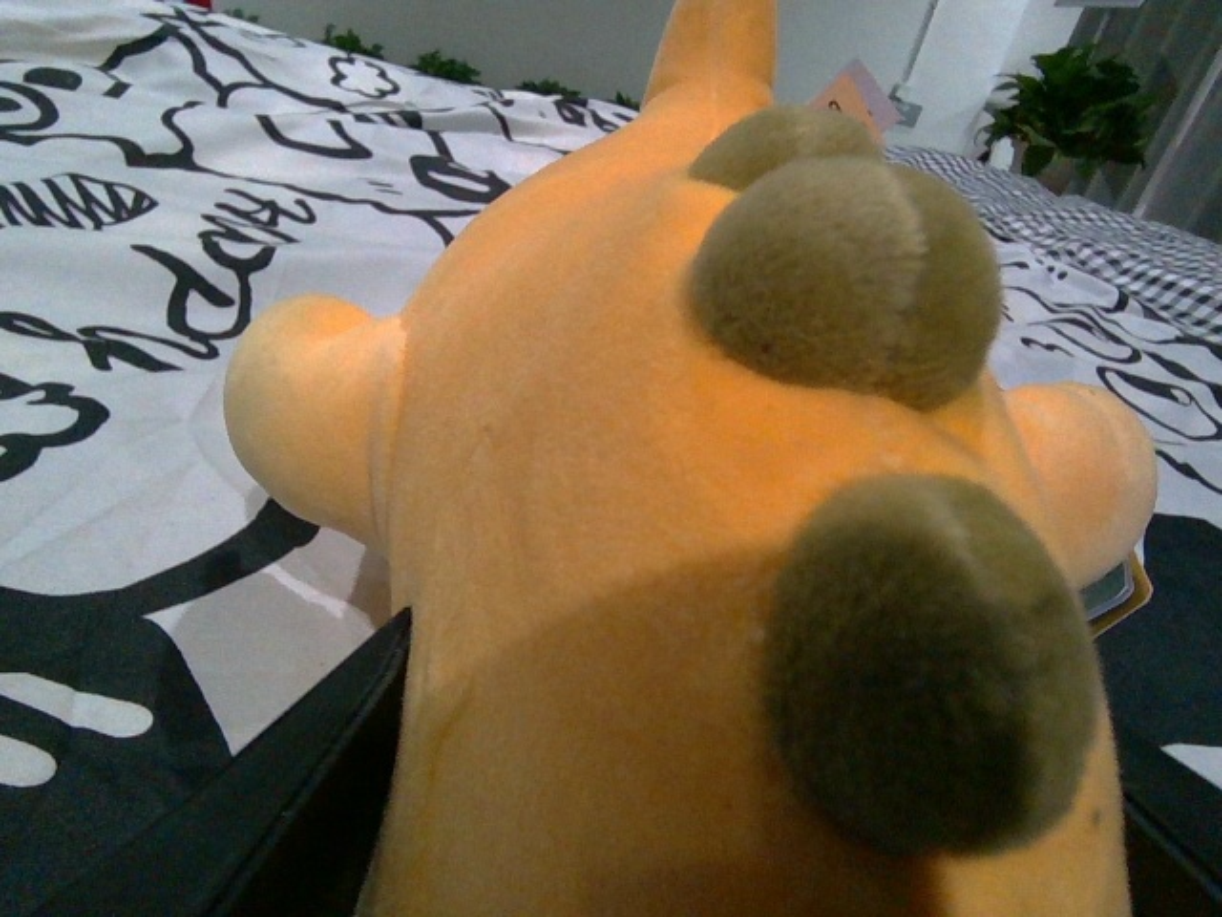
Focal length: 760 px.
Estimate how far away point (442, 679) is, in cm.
7.6
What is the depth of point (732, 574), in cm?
6.1
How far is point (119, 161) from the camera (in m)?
0.43
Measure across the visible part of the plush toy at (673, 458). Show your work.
Physical size ≈ 15.6 cm
Endpoints: (241, 458), (1154, 458)
Size in the image = 1154 - 241 = 913 px
